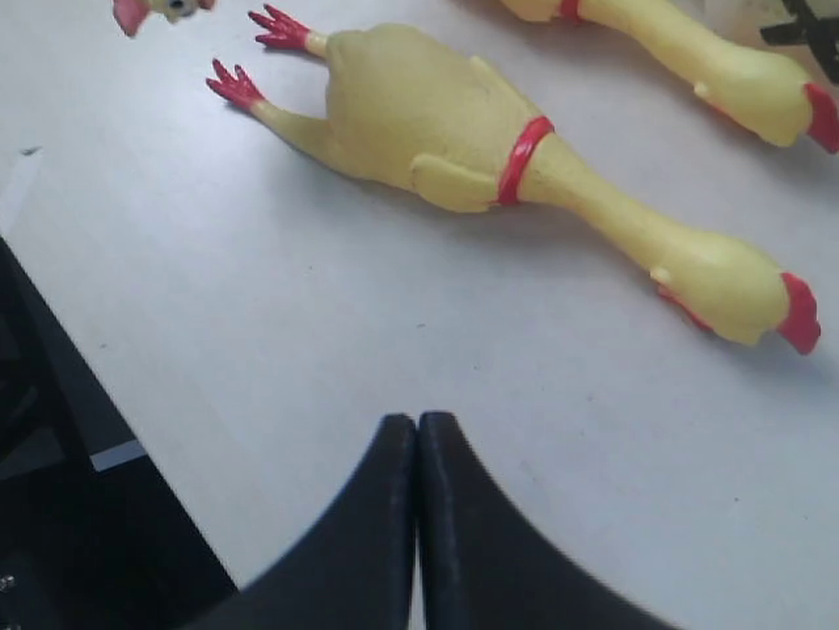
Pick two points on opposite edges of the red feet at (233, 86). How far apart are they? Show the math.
Physical span ~ 2.2 cm
Edges: (227, 98), (243, 71)
Span in the image = sqrt((243 - 227)**2 + (98 - 71)**2) = 31 px
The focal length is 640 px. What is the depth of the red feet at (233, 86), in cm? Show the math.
Depth = focal length * physical span / span in the image = 640 * 2.2 / 31 = 45.4 cm
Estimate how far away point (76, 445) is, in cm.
56.7
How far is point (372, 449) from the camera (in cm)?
10.1
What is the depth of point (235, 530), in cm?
35.0
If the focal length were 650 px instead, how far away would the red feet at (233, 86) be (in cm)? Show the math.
Depth = focal length * physical span / span in the image = 650 * 2.2 / 31 = 46.1 cm
